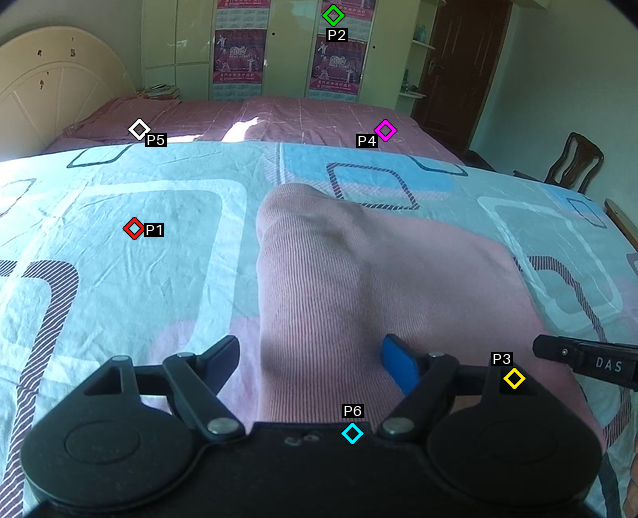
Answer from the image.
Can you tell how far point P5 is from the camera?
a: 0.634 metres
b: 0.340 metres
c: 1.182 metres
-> c
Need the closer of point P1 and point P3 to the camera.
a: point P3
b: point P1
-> a
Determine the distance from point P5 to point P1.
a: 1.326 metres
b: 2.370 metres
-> a
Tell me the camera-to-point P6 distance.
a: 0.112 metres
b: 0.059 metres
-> b
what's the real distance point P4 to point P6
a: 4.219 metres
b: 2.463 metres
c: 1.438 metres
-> c
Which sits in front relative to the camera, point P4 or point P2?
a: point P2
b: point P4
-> b
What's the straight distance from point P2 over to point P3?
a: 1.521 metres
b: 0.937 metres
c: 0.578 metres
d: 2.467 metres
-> d
